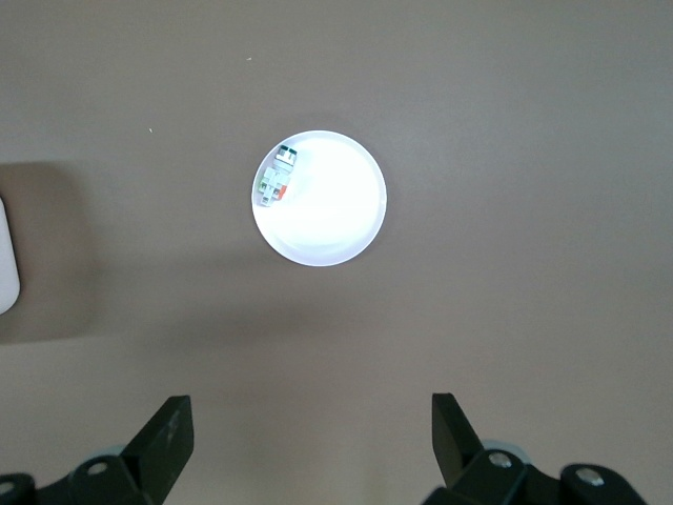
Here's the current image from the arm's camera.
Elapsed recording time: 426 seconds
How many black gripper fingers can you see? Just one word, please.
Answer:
Two
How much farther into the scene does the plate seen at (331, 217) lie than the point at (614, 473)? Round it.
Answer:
0.48 m
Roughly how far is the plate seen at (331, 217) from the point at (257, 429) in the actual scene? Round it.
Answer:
0.34 m
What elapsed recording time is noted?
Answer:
426 seconds
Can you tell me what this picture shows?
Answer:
A round white dish with a small white, green and red item near its edge sits on a plain greyish-brown surface, with two black gripper fingers at the bottom and part of a white object at the left edge.
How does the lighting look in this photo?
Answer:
The round white object is so bright that its middle looks washed out, while the surface around it is dimmer with soft shadows.
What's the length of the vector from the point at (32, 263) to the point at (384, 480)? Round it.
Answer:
0.62 m
